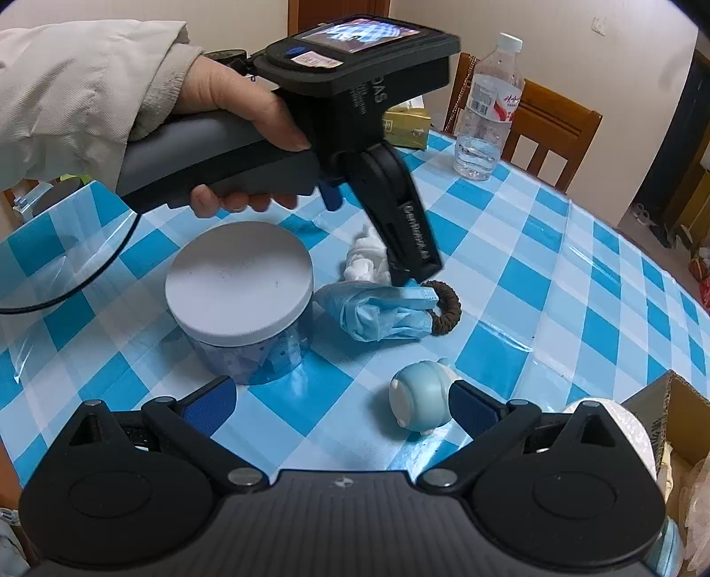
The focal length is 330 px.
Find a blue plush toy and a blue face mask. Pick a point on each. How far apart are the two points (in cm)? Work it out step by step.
Blue plush toy: pixel (420, 387), depth ~ 19.6 cm
Blue face mask: pixel (371, 311), depth ~ 21.1 cm
Gap across the image ~ 5.6 cm
Depth gap = 21.1 - 19.6 = 1.5 cm
Distance = sqrt(gap across the image**2 + depth gap**2) = sqrt(5.6**2 + 1.5**2) = 5.8 cm
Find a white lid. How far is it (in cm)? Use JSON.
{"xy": [240, 283], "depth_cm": 19.9}
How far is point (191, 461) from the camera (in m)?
0.06
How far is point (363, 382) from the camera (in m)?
0.24
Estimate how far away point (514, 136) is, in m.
0.70
